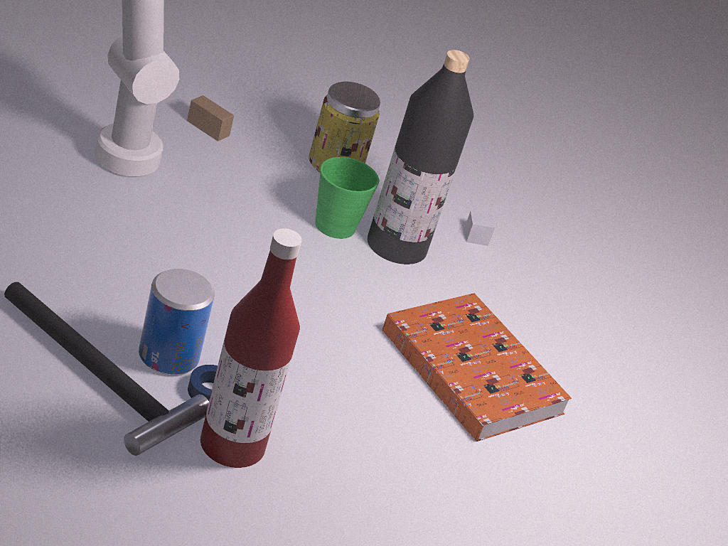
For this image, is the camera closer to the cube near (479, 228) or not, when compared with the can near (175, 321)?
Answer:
No
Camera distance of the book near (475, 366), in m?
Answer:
Depth: 1.82 m.
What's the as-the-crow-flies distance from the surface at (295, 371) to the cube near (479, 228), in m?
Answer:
I get 0.43 m.
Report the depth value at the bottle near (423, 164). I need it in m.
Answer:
I'd estimate 1.90 m.
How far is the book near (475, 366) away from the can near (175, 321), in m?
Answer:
The distance is about 0.40 m.
